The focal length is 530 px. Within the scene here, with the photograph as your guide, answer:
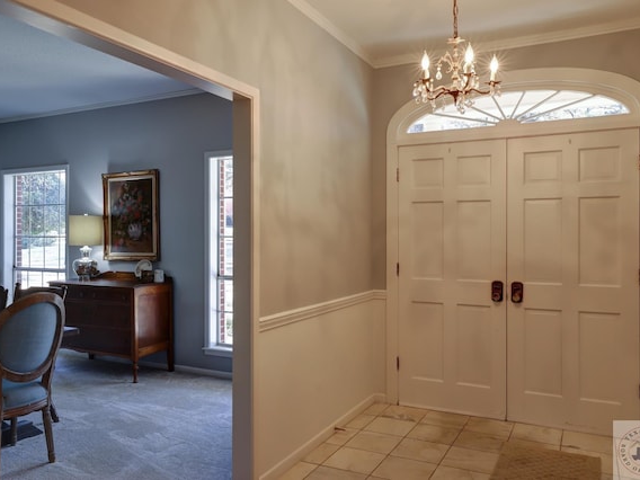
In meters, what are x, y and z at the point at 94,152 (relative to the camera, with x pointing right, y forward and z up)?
(-2.47, 5.80, 0.96)

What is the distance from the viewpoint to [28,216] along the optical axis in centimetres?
651

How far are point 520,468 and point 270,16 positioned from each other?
9.92 ft

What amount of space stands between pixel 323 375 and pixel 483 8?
262 centimetres

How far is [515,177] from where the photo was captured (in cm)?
392

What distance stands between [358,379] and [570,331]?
158cm

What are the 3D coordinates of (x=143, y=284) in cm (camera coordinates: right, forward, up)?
(-170, 509, -43)

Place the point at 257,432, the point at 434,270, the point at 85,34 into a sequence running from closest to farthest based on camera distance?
the point at 85,34, the point at 257,432, the point at 434,270

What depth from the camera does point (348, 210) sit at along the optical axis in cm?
399

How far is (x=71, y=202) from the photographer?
234 inches

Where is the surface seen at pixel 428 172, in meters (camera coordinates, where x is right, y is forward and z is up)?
(0.86, 4.21, 0.53)

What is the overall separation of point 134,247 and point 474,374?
3.57 m

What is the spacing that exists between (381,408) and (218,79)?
2896 mm

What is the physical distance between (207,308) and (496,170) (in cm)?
294

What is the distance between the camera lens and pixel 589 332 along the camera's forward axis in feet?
12.3

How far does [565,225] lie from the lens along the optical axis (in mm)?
3795

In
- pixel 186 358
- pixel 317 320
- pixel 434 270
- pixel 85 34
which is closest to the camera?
pixel 85 34

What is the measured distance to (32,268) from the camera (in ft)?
21.1

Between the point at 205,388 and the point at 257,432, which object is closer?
the point at 257,432

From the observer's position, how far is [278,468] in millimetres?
3064

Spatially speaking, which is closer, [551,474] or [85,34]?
[85,34]

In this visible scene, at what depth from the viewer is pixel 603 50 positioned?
12.1 feet

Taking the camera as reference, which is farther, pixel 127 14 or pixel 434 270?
pixel 434 270
